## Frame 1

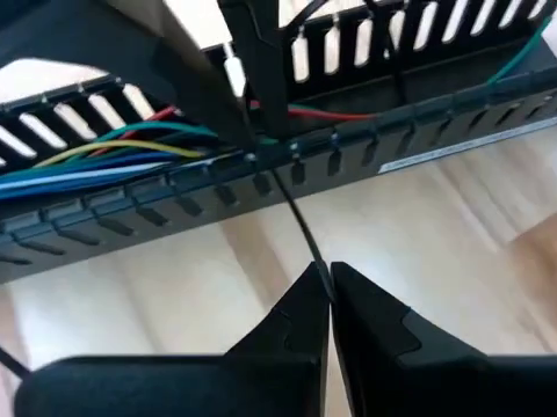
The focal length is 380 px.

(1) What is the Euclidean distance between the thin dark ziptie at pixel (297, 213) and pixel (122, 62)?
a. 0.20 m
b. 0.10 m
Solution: b
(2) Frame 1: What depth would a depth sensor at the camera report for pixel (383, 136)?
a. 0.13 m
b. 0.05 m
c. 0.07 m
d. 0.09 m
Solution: a
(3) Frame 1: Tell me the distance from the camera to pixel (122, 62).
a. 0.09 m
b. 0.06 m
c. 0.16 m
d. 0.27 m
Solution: a
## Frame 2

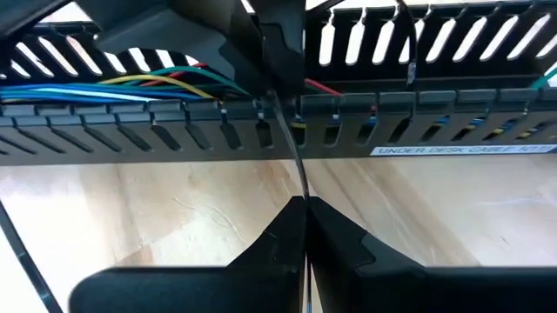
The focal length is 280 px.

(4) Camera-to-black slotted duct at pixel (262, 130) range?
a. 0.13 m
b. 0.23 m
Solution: a
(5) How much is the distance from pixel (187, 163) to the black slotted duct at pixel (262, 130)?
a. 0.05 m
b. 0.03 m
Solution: a
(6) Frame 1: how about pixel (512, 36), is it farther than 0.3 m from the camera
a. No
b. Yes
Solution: a
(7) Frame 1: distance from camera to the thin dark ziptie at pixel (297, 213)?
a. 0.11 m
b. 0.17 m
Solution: b
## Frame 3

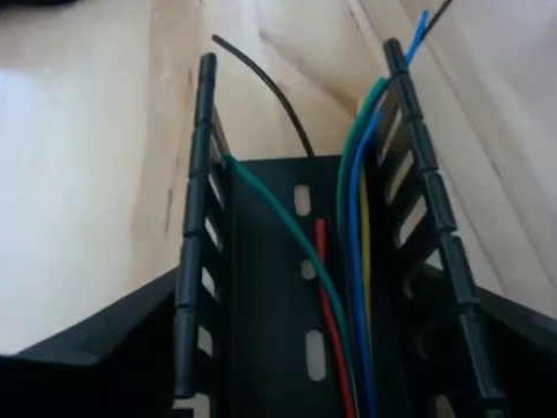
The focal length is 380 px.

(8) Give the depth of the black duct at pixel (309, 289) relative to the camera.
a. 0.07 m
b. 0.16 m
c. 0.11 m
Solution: c
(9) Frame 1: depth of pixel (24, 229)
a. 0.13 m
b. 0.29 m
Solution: a
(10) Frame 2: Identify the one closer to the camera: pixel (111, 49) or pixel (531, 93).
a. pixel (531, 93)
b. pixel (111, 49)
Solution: b
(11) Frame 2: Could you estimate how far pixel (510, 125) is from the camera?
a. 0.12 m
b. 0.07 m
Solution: a
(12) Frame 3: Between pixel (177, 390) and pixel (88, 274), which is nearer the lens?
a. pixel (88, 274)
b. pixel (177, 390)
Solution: b
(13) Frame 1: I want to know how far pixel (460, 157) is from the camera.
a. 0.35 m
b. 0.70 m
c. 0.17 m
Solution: c
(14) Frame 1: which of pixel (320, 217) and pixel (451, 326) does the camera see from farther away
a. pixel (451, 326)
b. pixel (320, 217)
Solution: b
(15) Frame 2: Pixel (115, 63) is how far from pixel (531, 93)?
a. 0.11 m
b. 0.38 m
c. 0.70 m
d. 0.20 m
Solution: d
